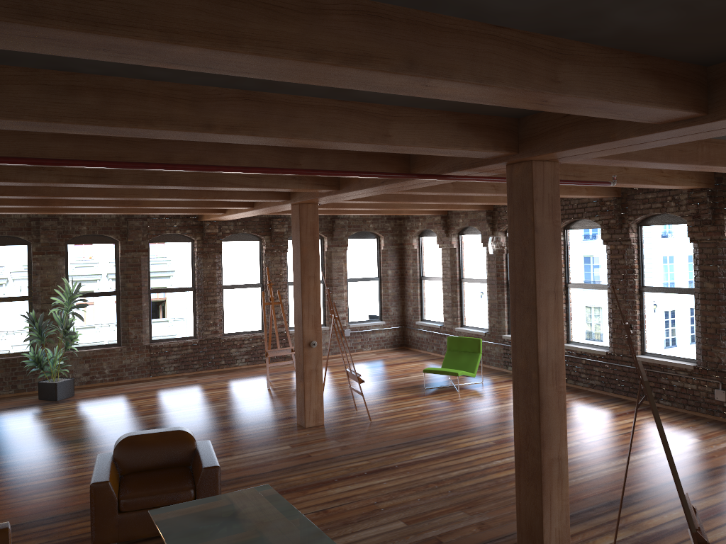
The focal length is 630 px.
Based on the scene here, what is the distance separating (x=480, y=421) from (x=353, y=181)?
3969 millimetres

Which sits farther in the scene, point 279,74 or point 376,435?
point 376,435

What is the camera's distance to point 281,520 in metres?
4.37

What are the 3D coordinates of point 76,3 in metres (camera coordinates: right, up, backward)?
(-0.86, 0.72, -1.89)

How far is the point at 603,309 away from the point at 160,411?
7.24 m

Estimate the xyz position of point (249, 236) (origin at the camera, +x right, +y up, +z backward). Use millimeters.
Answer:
(-2437, 145, -13452)

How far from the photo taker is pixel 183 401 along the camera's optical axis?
10.4 metres

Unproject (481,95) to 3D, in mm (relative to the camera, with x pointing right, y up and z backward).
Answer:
(537, 669, -2842)

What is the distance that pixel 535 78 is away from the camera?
2807 mm

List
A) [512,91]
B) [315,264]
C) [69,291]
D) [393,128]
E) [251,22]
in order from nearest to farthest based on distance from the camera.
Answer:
[251,22]
[512,91]
[393,128]
[315,264]
[69,291]

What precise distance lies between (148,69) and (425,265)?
38.8 ft

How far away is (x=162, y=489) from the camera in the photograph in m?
5.41

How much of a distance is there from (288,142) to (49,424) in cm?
738

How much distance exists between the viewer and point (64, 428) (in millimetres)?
8891

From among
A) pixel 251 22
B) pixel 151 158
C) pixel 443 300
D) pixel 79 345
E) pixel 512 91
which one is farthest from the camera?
pixel 443 300

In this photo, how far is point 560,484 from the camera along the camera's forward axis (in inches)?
191

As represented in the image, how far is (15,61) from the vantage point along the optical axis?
9.90ft

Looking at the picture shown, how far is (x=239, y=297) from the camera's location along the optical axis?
43.7 ft

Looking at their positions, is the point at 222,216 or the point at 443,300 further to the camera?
the point at 443,300

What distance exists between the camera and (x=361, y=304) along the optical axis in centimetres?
1478

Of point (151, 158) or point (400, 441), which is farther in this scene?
point (400, 441)

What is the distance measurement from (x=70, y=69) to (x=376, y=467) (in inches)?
210

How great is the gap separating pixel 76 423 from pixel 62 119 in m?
7.28
